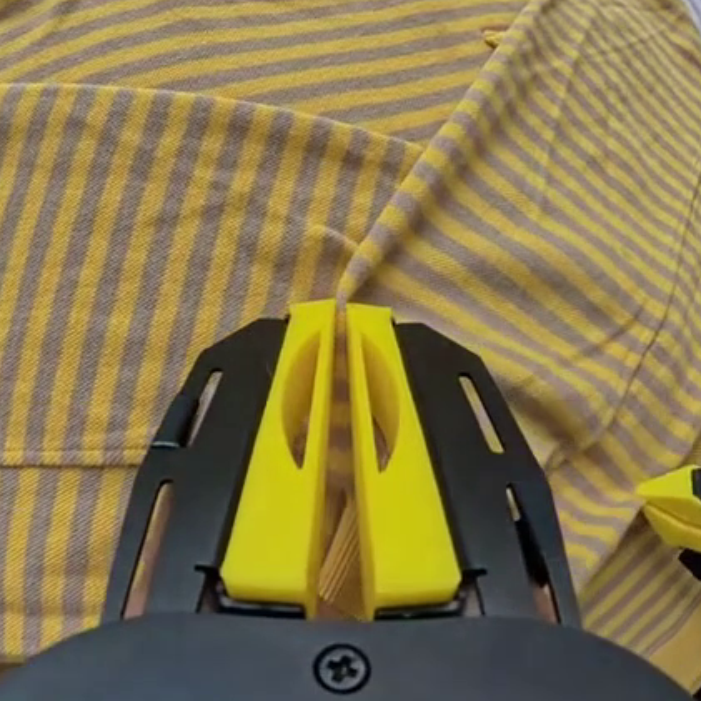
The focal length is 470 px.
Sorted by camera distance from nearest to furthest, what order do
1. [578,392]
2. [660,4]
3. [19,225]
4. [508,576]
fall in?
[508,576], [19,225], [578,392], [660,4]

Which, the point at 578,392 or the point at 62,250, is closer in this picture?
the point at 62,250

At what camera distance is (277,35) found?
19.9 centimetres

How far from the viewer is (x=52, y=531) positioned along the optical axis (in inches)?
6.31

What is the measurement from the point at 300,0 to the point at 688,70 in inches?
12.18

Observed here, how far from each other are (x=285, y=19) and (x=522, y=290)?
0.181m

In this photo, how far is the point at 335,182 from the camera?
0.197 m

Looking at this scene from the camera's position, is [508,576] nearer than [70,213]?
Yes

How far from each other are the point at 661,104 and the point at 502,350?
0.819 feet

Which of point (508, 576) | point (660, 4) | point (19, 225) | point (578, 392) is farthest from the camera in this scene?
point (660, 4)

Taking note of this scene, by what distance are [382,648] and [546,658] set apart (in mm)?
21

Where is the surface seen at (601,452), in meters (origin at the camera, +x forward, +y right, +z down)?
(0.211, 0.123, 0.051)

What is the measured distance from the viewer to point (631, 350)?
0.224 metres

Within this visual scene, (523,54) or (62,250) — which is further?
(523,54)

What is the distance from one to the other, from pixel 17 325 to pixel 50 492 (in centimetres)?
7.0

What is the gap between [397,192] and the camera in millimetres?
197

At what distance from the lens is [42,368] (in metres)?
0.165

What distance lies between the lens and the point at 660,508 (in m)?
0.207

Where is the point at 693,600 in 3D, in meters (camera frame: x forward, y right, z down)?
(0.253, 0.239, 0.179)

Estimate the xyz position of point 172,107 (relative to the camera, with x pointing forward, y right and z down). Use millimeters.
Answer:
(175, -76, -103)

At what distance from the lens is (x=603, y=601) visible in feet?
0.779

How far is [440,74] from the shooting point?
220mm

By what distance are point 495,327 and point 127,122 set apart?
0.599ft
